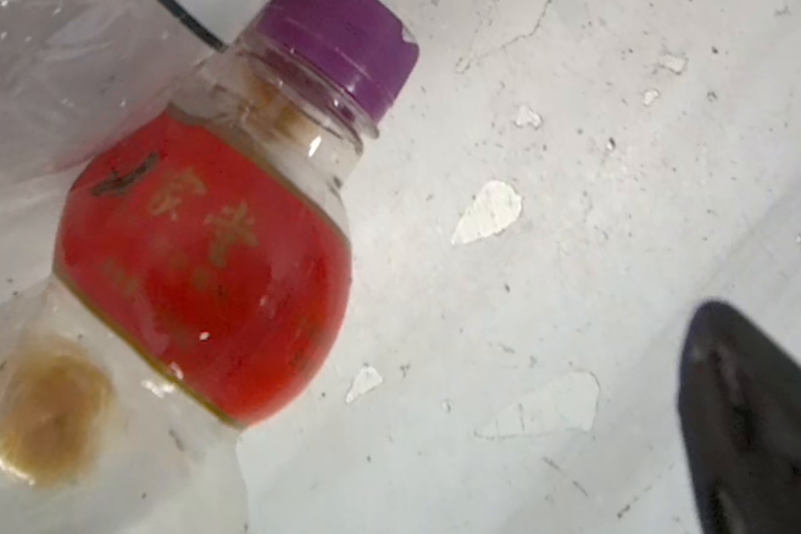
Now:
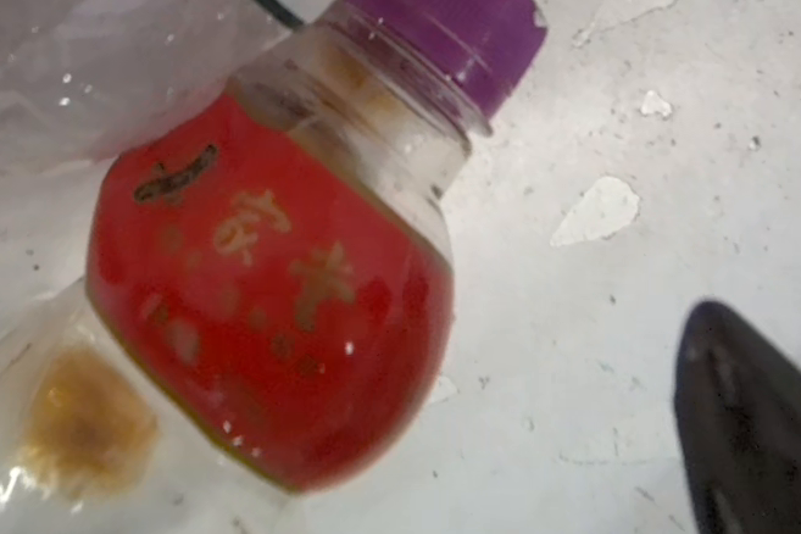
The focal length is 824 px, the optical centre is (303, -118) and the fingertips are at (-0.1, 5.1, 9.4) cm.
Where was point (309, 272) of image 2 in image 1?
[221, 223]
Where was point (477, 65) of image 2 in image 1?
[363, 78]
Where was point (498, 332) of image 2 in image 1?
[413, 324]
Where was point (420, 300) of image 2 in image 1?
[322, 257]
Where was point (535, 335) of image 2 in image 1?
[445, 325]
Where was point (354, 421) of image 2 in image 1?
[276, 357]
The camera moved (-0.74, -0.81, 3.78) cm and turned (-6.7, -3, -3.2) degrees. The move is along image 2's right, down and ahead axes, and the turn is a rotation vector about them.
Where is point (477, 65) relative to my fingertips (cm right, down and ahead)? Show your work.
Same point in image 1: (363, 78)
Lens distortion: small
With the camera's turn undone = (363, 78) rotated by (6.7, 3, 3.2) degrees = (397, -17)
Shift in y = -17 - 65 = -82 px
Pixels from centre = -17 - (-118) = 101 px
Depth = (focal length · move down - pixels from centre · move ahead) / shift = (824 · (-0.81) - 101 · 3.78) / (-82) = (-667.44 - 381.78) / (-82) = -1049.22 / (-82) = 12.8 cm
Right of the camera = (x - centre x) · depth / focal length = (477 - 303) · 12.8 / 824 = 2.7 cm
Down from the camera = (y - centre y) · depth / focal length = (65 - (-118)) · 12.8 / 824 = 2.8 cm
Offset = (right, down, depth) - fingertips = (2.7, 2.8, 12.8) - (-0.1, 5.1, 9.4) = (2.8, -2.3, 3.4) cm
Between the fingers? no
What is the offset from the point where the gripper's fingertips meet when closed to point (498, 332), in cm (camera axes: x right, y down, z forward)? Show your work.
Same point in image 1: (413, 324)
Lens distortion: small
With the camera's turn undone = (413, 324) rotated by (6.7, 3, 3.2) degrees = (429, 216)
Shift in y = 216 - 332 = -116 px
Pixels from centre = 216 - (-118) = 334 px
Depth = (focal length · move down - pixels from centre · move ahead) / shift = (824 · (-0.81) - 334 · 3.78) / (-116) = (-667.44 - 1262.52) / (-116) = -1929.96 / (-116) = 16.6 cm
Right of the camera ≈ 3.9 cm
Down from the camera ≈ 8.5 cm
Offset = (right, down, depth) - fingertips = (3.9, 8.5, 16.6) - (-0.1, 5.1, 9.4) = (4.0, 3.4, 7.2) cm
Between the fingers? no
